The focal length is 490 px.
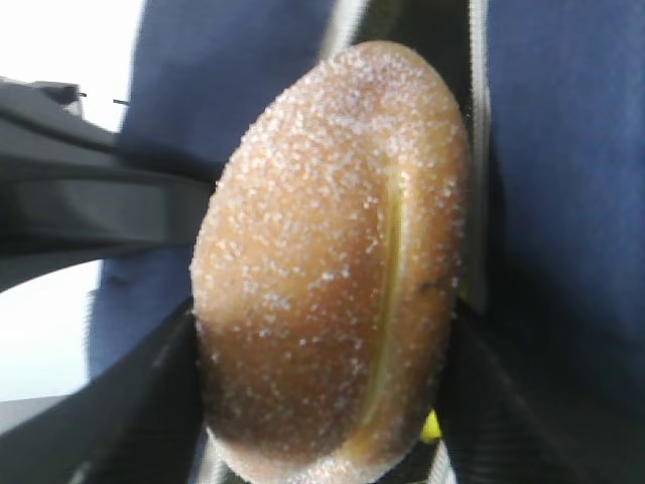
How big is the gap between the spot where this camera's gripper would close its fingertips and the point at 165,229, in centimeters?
5.3

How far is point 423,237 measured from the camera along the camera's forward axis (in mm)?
90

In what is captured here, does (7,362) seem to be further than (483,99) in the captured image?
Yes

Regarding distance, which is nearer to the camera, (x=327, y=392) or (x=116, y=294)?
(x=327, y=392)

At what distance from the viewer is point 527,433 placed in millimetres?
67

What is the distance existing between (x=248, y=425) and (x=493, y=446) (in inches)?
1.77

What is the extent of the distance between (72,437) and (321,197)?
2.04 inches

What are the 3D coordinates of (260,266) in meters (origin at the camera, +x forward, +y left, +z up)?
(0.090, 0.012, -0.008)

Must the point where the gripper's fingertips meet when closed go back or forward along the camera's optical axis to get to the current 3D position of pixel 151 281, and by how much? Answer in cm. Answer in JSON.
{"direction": "forward", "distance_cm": 2.7}

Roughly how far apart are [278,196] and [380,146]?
2.1 cm

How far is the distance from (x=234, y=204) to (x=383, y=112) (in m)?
0.033

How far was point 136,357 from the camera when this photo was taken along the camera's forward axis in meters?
0.089

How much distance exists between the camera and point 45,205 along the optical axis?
0.440 feet

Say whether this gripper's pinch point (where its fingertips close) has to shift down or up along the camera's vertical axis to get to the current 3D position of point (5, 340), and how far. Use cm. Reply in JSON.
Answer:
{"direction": "down", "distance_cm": 12.8}

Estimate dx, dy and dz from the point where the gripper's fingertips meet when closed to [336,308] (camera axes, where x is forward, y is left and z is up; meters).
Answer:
(-0.032, -0.003, 0.010)

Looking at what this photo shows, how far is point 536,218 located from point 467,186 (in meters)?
0.014

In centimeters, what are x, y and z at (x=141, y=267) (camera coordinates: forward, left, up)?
(14.8, 5.4, -1.3)

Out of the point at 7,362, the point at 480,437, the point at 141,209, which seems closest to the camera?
the point at 480,437

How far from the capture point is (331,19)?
119 mm

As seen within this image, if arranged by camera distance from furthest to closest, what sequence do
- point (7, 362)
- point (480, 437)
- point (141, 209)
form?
point (7, 362), point (141, 209), point (480, 437)

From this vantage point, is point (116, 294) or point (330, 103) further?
point (116, 294)

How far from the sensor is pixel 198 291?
98 millimetres

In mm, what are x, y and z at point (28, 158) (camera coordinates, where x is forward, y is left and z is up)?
(129, 77, 17)

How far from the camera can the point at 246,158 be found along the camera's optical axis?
9.5 cm

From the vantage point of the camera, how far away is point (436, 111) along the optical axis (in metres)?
0.095

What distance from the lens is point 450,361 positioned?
10.1 cm
